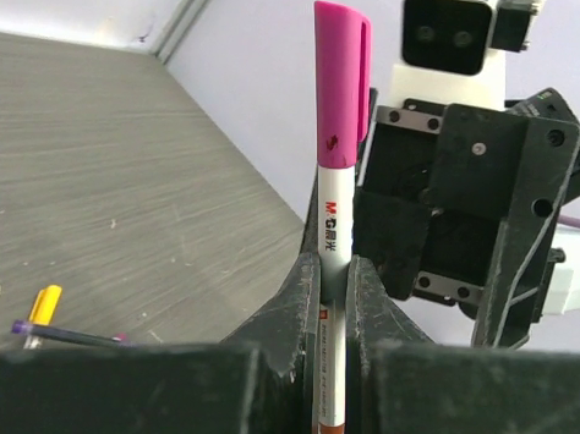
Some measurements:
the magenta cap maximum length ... 4.0 cm
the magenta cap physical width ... 1.4 cm
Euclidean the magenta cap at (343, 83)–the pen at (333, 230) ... 4.0 cm
